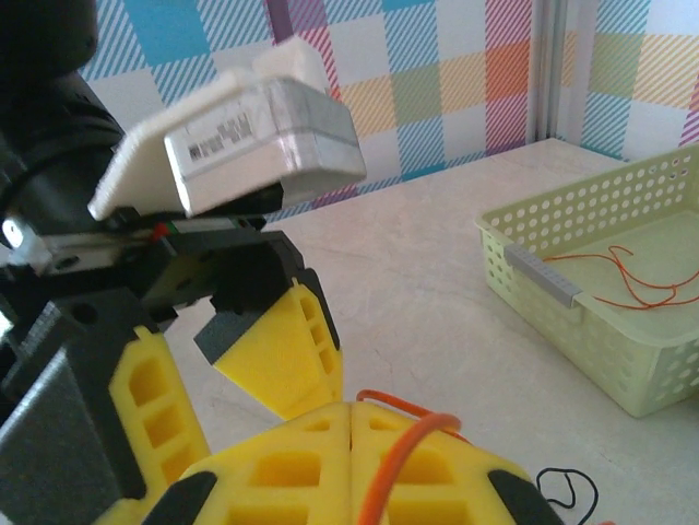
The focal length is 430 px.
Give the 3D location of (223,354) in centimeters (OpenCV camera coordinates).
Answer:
(-5.4, 4.0, 19.1)

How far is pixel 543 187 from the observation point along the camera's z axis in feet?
2.02

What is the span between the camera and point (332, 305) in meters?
0.48

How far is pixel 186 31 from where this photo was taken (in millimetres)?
576

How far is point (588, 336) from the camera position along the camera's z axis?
313 mm

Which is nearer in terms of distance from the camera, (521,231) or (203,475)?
(203,475)

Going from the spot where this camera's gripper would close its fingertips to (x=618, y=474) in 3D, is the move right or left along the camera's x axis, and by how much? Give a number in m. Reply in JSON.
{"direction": "right", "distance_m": 0.176}

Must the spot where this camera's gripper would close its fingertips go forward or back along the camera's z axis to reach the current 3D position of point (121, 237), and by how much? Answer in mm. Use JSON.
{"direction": "forward", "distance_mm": 36}

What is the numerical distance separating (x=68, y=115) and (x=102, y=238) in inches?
2.09

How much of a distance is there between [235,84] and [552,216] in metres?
0.42

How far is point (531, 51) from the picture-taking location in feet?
2.43

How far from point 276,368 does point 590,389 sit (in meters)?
0.27

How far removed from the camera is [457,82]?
0.73 meters

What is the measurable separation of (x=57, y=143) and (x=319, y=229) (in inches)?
19.65

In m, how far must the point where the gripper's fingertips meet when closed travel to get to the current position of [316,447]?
0.02

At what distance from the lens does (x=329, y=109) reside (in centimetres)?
11.3

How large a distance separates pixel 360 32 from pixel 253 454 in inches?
27.13

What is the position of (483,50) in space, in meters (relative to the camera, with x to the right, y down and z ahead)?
(0.233, -0.358, 0.716)

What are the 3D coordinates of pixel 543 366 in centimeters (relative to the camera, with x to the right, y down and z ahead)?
(16.6, 8.6, 35.6)

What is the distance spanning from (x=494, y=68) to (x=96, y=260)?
774 mm

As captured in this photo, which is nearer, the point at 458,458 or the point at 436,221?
the point at 458,458

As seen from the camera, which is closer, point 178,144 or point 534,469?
point 178,144

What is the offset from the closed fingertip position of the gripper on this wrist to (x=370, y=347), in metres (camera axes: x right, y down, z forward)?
(0.024, 0.045, 0.319)

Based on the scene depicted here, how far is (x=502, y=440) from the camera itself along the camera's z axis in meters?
0.31

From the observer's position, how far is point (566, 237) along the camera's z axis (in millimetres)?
462

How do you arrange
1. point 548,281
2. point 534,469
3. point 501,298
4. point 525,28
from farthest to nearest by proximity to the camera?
point 525,28
point 501,298
point 548,281
point 534,469

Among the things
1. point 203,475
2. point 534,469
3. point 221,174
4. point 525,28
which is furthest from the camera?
point 525,28
